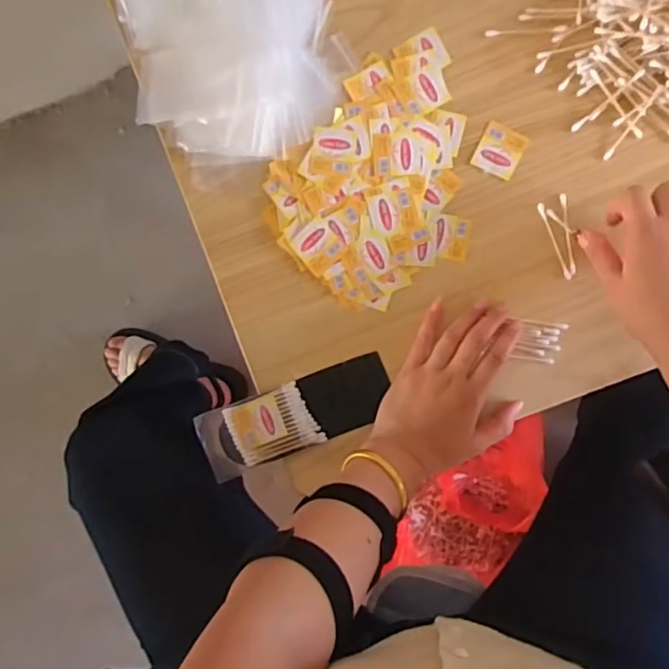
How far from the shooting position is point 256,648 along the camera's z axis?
0.29 metres

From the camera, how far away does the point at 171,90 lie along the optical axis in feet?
1.79

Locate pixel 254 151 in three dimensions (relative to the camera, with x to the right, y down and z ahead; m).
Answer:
(-0.072, -0.164, 0.532)

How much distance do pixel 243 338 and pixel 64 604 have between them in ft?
3.62

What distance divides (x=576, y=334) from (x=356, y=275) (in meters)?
0.20

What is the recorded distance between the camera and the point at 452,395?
0.49m

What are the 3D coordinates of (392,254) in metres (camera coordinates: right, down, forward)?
(0.053, -0.072, 0.529)

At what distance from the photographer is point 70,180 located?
1.08 meters

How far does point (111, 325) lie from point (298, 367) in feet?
2.17

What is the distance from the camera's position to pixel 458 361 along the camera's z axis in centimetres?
49.0

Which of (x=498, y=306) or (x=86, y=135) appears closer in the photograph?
(x=498, y=306)

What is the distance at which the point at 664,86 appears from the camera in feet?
1.62

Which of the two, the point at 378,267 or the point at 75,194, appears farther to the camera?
the point at 75,194

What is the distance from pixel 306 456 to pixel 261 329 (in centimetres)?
12.6

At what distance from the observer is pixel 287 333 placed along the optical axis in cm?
54.9

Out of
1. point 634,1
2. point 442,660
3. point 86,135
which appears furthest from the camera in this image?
point 86,135

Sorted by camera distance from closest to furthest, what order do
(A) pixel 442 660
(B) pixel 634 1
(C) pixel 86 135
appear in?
(A) pixel 442 660
(B) pixel 634 1
(C) pixel 86 135

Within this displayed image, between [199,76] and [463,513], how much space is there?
668 millimetres

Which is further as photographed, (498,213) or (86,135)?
(86,135)

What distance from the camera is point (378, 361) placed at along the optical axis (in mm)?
536

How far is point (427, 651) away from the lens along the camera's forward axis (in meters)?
0.34

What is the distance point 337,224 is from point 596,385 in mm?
271

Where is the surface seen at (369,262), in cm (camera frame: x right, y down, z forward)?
(3.2, -6.5, 53.1)
